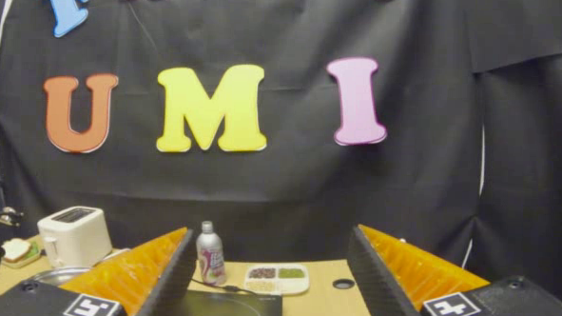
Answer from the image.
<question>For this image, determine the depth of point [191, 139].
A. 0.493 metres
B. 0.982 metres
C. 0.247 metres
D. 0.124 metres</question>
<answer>B. 0.982 metres</answer>
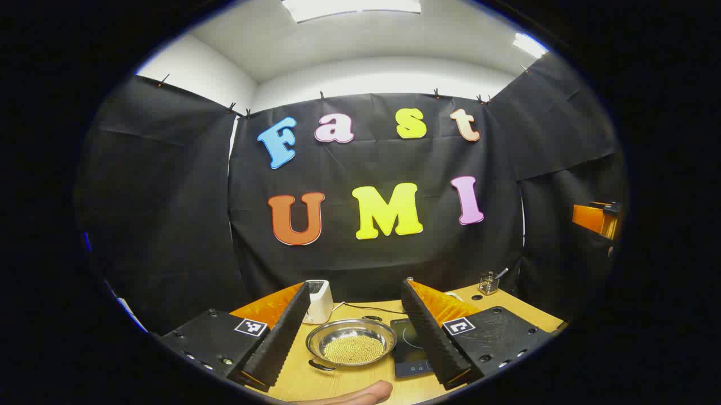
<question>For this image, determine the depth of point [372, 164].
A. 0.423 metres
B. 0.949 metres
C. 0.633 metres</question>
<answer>B. 0.949 metres</answer>
